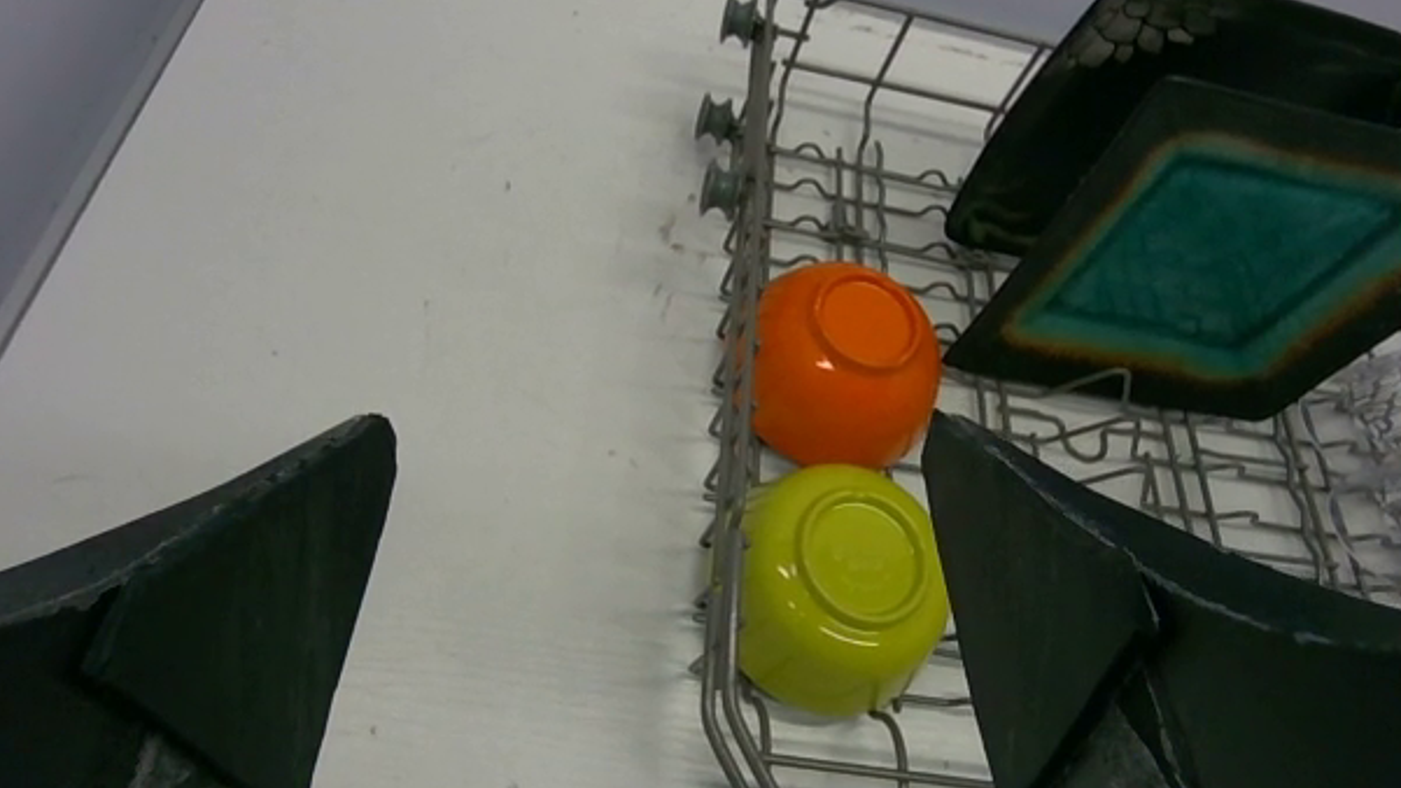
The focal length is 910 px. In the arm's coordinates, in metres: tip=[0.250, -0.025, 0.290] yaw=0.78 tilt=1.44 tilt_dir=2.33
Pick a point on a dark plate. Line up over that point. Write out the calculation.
Dark plate: at (1155, 26)
Spot straight below the gripper: (543, 759)
Offset right in the image: about 0.245 m
Offset up in the image: about 0.291 m
Image right, in the arm's axes = (cos(yaw), sin(yaw)) = (cos(0.78), sin(0.78)) = (0.711, 0.703)
Image up, in the arm's axes = (-sin(yaw), cos(yaw)) = (-0.703, 0.711)
Move = offset right * image right + offset up * image up = 0.245 * (0.711, 0.703) + 0.291 * (-0.703, 0.711) = (-0.030, 0.379) m
Target = tip + move = (0.250, -0.025) + (-0.030, 0.379) = (0.220, 0.354) m
Length of the move = sqrt((-0.030)^2 + 0.379^2) = 0.380 m
Lined up already (within 0.02 m)? 0.380 >= 0.02, so no
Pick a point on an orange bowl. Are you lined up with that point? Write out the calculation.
Orange bowl: at (849, 348)
Spot straight below the gripper: (543, 759)
Offset right in the image: about 0.125 m
Offset up in the image: about 0.173 m
Image right, in the arm's axes = (cos(yaw), sin(yaw)) = (cos(0.78), sin(0.78)) = (0.711, 0.703)
Image up, in the arm's axes = (-sin(yaw), cos(yaw)) = (-0.703, 0.711)
Move = offset right * image right + offset up * image up = 0.125 * (0.711, 0.703) + 0.173 * (-0.703, 0.711) = (-0.033, 0.211) m
Target = tip + move = (0.250, -0.025) + (-0.033, 0.211) = (0.217, 0.186) m
Length of the move = sqrt((-0.033)^2 + 0.211^2) = 0.214 m
Lined up (within 0.02 m)? 0.214 >= 0.02, so no
